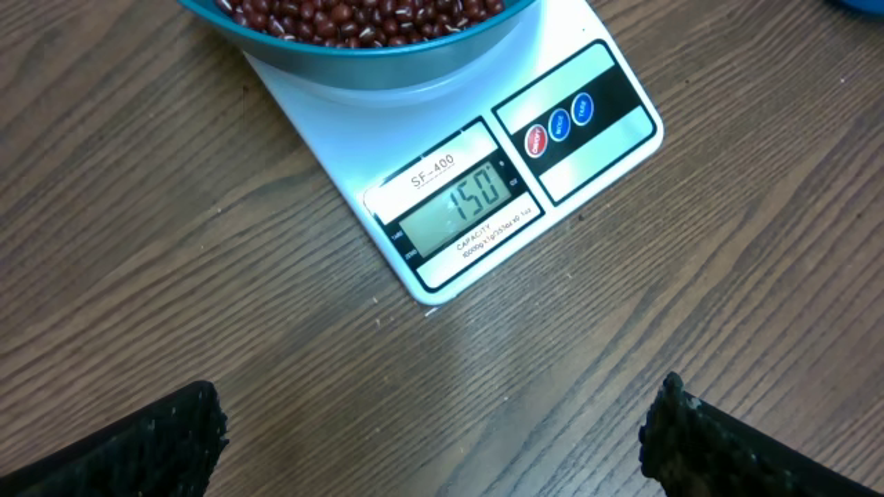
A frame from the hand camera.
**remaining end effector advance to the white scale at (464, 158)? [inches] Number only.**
5.4

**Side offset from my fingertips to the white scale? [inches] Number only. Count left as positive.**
-0.4

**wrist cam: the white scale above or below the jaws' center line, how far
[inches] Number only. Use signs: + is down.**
-0.7

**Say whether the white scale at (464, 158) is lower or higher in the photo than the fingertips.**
higher

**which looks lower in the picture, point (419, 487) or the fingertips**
point (419, 487)

